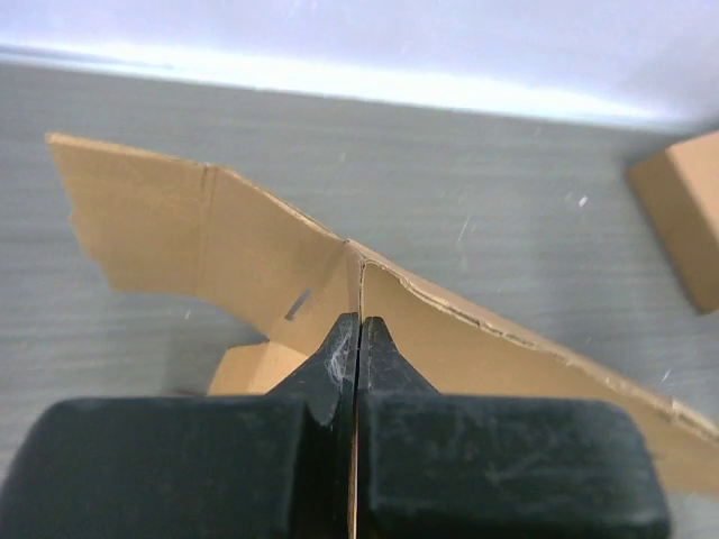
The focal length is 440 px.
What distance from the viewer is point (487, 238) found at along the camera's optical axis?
459 mm

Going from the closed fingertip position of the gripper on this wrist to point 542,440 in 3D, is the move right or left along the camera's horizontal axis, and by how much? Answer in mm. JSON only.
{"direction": "right", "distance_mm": 16}

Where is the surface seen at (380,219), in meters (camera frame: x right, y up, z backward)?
(0.020, 0.051, -0.433)

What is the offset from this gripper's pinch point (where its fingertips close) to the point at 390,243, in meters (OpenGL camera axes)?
(0.032, 0.045, -0.279)

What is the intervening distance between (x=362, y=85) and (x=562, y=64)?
0.222 m

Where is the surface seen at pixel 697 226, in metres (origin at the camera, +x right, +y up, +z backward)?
(0.367, 0.049, -0.474)

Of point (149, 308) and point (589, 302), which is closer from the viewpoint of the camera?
point (149, 308)

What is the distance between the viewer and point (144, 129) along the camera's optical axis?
39.6 centimetres

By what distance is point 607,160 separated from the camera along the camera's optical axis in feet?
1.753

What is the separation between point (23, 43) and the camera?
15.23 inches

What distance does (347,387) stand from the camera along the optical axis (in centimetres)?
8.7

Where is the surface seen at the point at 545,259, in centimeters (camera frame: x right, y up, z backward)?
(19.9, 1.3, -47.1)

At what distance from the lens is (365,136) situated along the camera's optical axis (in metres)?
0.454

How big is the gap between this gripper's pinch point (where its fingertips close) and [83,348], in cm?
28.6

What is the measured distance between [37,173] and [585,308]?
1.754 ft

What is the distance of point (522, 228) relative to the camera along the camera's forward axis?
47.4cm

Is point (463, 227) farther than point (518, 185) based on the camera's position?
No

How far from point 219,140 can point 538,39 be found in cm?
33.3

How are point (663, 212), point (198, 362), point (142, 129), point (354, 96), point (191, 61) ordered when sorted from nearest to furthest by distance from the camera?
1. point (198, 362)
2. point (142, 129)
3. point (191, 61)
4. point (354, 96)
5. point (663, 212)

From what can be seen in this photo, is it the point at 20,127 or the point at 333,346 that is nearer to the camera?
the point at 333,346

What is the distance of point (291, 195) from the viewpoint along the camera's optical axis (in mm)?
416

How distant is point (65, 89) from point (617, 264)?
58.5 centimetres

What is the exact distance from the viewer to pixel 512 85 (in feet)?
1.658

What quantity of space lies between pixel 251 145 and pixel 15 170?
0.635 ft

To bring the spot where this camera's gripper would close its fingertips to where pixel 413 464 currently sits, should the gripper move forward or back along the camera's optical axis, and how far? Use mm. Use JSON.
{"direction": "back", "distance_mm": 118}

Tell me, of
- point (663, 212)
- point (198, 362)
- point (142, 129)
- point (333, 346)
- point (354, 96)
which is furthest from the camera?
point (663, 212)

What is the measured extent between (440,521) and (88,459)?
26mm
